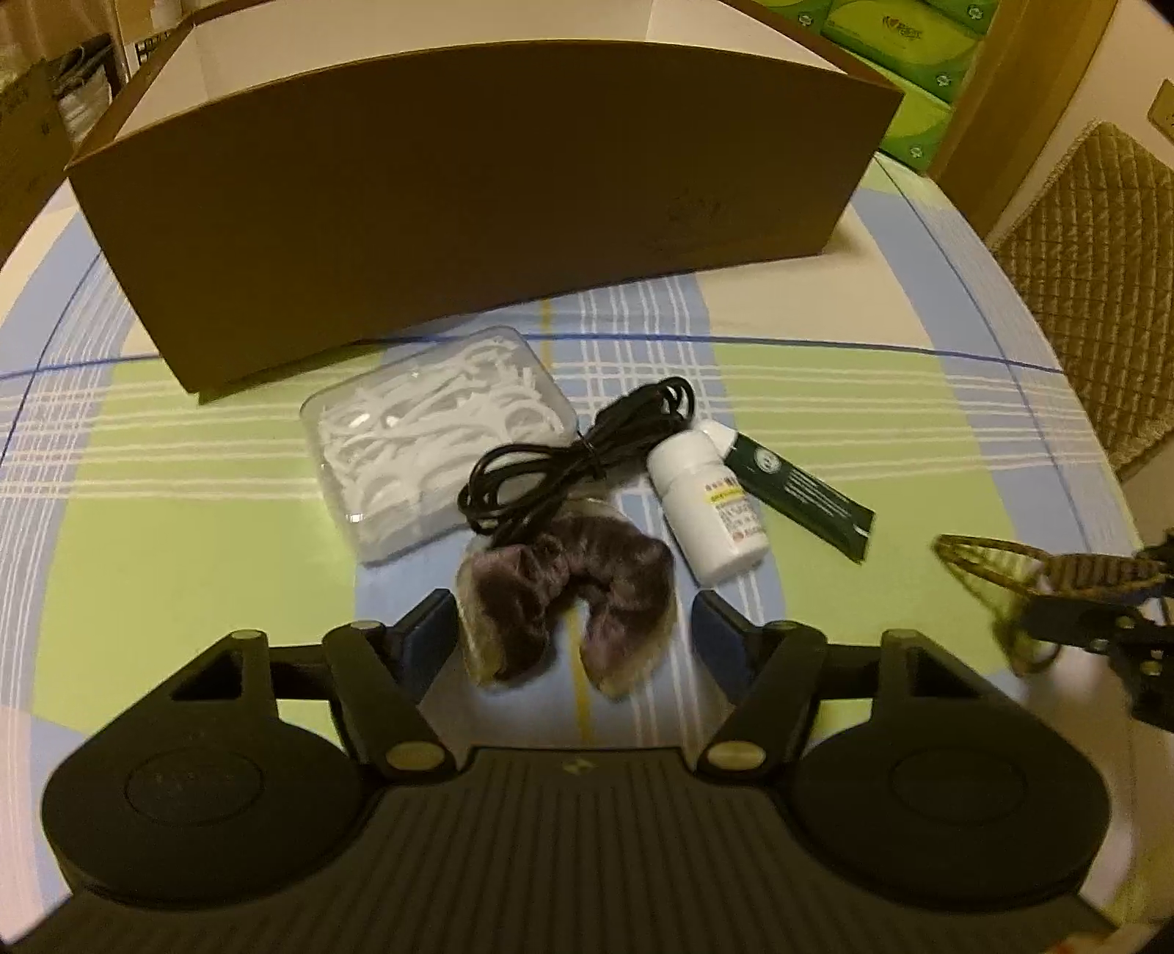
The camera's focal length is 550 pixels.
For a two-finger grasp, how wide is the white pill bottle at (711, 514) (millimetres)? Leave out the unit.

26

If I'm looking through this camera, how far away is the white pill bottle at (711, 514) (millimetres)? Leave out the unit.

165

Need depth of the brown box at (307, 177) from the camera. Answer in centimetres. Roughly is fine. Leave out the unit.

14

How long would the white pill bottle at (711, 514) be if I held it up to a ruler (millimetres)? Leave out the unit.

49

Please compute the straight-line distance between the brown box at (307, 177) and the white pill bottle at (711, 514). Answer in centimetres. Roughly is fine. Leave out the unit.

16

